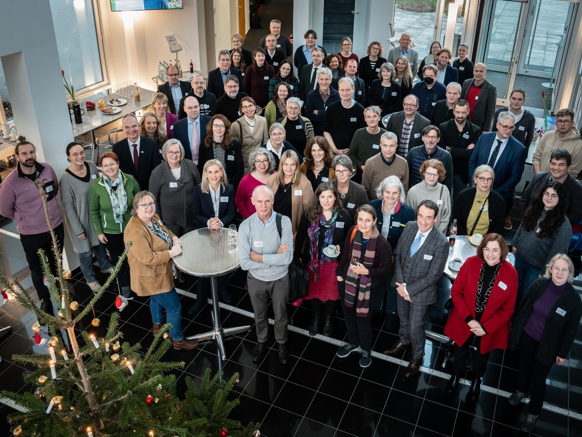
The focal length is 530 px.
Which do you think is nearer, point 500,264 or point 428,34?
point 500,264

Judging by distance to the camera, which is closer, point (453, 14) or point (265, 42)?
point (265, 42)

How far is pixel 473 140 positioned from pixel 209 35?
7.15 metres

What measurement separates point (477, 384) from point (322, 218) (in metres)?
1.95

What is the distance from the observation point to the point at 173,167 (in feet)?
17.5

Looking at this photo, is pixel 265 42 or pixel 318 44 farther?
pixel 318 44

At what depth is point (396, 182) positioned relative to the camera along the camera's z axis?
4582mm

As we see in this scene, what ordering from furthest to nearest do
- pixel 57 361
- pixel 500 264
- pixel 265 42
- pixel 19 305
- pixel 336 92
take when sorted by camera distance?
pixel 265 42 → pixel 336 92 → pixel 19 305 → pixel 500 264 → pixel 57 361

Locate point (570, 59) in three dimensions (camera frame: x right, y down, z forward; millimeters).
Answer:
(5242, -2983, 9883)

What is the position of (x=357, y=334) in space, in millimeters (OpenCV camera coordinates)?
(609, 1068, 4840)

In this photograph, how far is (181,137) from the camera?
20.2 feet

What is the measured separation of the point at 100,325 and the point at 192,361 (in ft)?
3.80

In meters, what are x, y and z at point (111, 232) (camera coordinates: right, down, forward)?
(-1.85, 0.15, 5.42)

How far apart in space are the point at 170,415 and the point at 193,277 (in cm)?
335

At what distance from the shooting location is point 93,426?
8.36 feet

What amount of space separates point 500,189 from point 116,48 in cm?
794

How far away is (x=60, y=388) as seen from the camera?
2576 mm

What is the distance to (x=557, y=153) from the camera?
5.14 m

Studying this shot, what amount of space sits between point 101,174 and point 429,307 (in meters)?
3.68

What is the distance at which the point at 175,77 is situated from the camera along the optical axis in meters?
7.33

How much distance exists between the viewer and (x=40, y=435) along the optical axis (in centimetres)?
251

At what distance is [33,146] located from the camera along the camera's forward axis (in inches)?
195

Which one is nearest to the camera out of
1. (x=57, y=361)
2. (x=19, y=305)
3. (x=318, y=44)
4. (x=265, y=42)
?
(x=57, y=361)
